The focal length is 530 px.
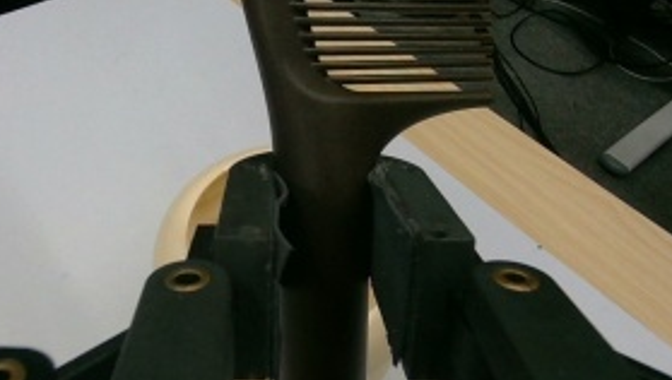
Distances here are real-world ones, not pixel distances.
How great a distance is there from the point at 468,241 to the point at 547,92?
1528 mm

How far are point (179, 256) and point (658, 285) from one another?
30.6 cm

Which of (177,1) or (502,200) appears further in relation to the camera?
(177,1)

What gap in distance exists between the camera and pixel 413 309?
0.262ft

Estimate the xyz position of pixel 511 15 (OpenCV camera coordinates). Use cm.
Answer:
(54.8, -55.2, 169.1)

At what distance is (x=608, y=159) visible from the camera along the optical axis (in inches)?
51.33

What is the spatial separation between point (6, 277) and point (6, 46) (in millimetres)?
202

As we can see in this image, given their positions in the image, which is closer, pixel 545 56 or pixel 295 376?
pixel 295 376

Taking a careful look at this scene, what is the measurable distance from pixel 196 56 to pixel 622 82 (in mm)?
1474

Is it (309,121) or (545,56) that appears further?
(545,56)

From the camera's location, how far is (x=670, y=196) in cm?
129.6

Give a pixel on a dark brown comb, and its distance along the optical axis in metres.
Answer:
(336, 121), 0.094 metres

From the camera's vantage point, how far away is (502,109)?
1.415 m

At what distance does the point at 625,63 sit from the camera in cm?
159.0

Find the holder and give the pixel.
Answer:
[191,222]

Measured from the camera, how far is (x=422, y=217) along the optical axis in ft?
0.271

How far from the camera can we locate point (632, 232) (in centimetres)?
37.2

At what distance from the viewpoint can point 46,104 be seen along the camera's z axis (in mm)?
340

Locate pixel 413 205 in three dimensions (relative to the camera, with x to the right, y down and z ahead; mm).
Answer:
(12, 2, 87)
